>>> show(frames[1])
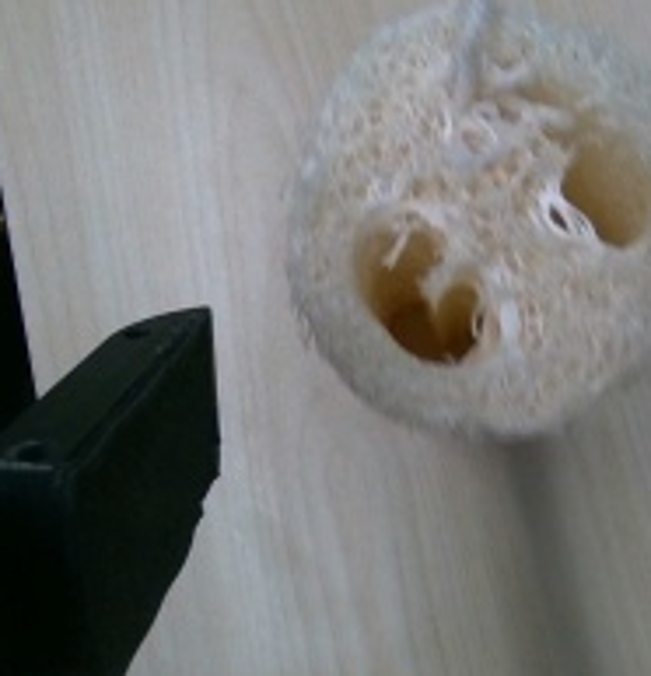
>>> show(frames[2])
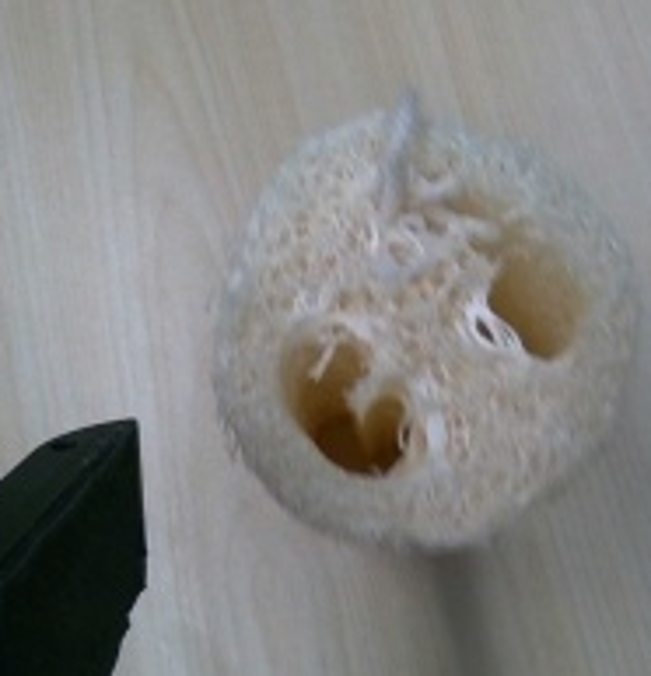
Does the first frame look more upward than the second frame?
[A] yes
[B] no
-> B
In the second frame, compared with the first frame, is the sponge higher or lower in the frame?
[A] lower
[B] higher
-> A
